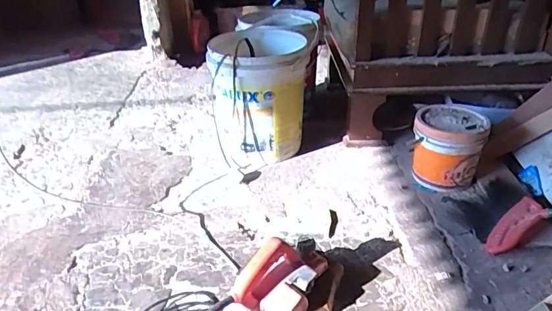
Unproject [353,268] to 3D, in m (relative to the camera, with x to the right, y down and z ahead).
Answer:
(0.182, 0.266, 1.037)

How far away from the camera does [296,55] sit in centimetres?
131.7

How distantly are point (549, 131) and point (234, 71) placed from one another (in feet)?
3.160

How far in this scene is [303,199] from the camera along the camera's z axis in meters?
1.281

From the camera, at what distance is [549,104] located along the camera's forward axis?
1382mm

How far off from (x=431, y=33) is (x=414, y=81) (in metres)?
0.156

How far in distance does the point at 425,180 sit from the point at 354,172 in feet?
0.708

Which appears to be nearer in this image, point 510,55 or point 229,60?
point 229,60

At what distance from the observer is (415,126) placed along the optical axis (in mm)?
1275

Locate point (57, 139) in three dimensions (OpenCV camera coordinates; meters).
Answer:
(-0.803, -0.059, 1.619)

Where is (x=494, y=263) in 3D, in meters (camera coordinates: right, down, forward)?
(0.516, 0.255, 1.040)

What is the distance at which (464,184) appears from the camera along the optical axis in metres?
1.286

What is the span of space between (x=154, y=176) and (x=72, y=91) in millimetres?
911

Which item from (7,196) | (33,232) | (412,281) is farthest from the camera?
(7,196)

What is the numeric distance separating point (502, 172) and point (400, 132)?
359 mm

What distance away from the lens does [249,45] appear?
1.427 meters

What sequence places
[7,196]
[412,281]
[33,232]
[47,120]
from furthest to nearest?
[47,120] > [7,196] > [33,232] > [412,281]

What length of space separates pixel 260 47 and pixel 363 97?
0.382 metres

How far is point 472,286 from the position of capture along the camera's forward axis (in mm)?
992

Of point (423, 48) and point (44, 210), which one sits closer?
point (44, 210)

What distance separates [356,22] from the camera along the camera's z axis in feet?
4.423

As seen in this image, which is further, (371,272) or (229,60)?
(229,60)

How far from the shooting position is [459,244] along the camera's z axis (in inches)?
43.37
